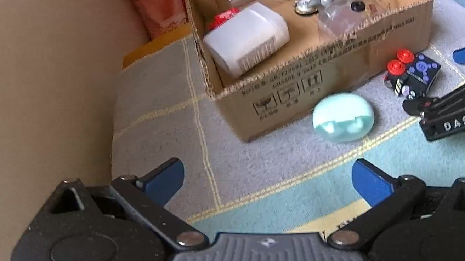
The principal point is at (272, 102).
Operator: Give three numbers, x, y, z, in m: the position of the white bottle relative to the camera, with axes x right, y down, z forward.
Robot: (-0.025, -0.061, 0.279)
